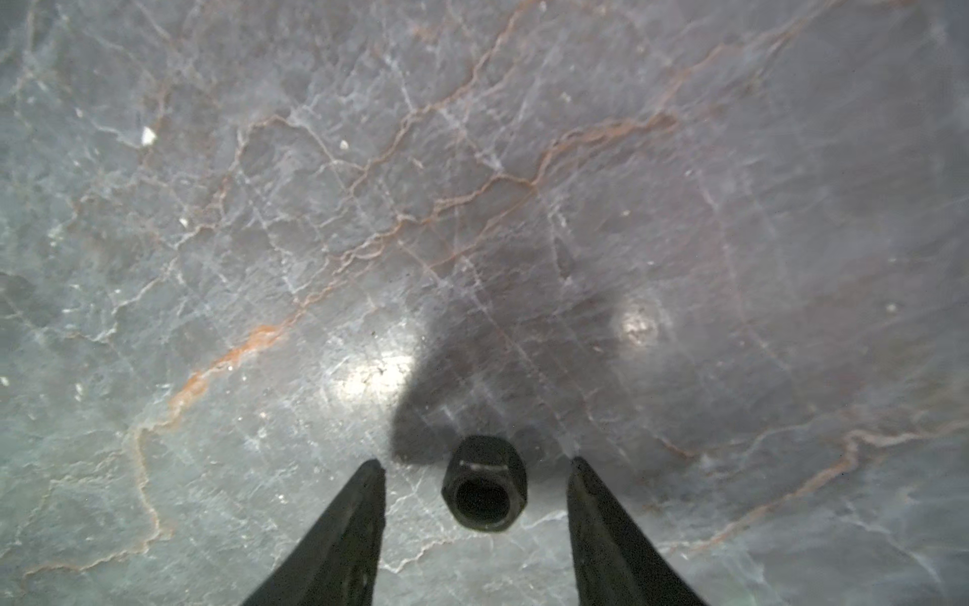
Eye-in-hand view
Prompt: For my lab report, what is the width of the black nut at column 486, row 483?
A: 0.5 cm
B: 4.5 cm
C: 1.1 cm
D: 2.2 cm
Response: D: 2.2 cm

Prompt: How far does the black nut at column 486, row 483 lie from the point of view of this shot?
A: 9.4 cm
B: 4.3 cm
C: 20.2 cm
D: 2.0 cm
Response: A: 9.4 cm

